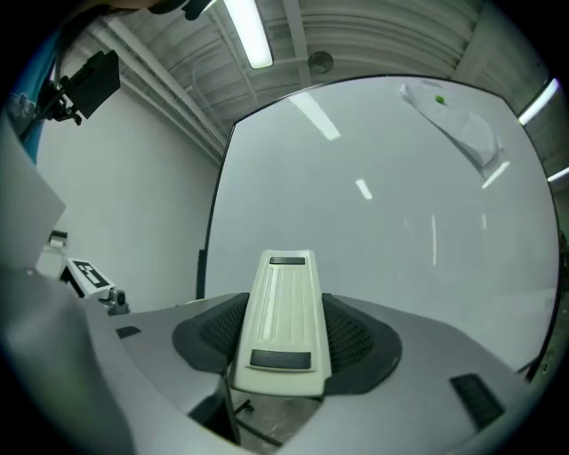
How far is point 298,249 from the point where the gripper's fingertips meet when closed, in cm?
17.4

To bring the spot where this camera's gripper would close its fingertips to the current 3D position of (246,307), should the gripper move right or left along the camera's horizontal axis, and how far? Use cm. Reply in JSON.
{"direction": "left", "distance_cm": 2.4}

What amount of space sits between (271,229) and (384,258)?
240 millimetres

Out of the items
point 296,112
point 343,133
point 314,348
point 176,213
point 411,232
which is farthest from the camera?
point 176,213

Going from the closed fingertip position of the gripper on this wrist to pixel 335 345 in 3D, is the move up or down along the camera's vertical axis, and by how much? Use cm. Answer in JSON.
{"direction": "down", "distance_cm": 2.8}

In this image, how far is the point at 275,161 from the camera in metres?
0.355

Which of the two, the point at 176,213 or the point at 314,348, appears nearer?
the point at 314,348

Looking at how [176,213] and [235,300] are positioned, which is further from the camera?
[176,213]

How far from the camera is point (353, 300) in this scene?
0.270 feet

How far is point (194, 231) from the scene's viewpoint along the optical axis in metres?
1.843

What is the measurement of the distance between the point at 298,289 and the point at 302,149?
335mm

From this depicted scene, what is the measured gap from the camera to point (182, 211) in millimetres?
1629

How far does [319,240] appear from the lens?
0.260m

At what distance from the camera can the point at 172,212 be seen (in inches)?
58.14

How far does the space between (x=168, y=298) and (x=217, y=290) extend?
1800 millimetres

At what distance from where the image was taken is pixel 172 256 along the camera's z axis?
147.1cm

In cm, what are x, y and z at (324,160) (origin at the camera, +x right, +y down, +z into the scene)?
(8.9, -15.5, 28.7)

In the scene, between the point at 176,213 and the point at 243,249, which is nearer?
the point at 243,249

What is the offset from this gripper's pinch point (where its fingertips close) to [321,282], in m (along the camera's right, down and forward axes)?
(0.076, 0.052, 0.135)

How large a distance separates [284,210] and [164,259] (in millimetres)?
1905

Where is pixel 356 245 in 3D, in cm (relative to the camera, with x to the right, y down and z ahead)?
(12.8, 3.3, 22.7)

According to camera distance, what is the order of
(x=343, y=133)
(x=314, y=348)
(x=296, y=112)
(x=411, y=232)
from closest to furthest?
(x=314, y=348) → (x=411, y=232) → (x=343, y=133) → (x=296, y=112)

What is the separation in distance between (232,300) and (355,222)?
23.2cm

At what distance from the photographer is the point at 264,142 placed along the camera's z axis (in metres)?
0.393

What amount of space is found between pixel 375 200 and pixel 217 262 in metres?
0.446

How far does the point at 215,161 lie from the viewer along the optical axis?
2.080 m

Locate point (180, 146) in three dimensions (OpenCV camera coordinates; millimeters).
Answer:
(-1489, -1149, 1444)
